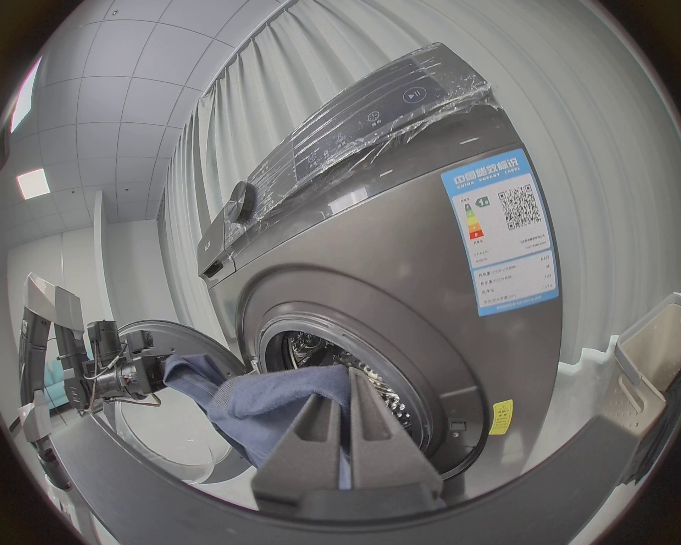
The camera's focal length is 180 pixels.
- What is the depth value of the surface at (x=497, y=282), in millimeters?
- roughly 109mm
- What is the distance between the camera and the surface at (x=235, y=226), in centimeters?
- roughly 25.4cm
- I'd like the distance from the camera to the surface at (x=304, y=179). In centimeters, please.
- roughly 16.6cm
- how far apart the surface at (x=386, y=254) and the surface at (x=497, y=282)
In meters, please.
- roughly 0.089m
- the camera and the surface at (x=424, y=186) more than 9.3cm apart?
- yes
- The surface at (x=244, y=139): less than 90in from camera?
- yes
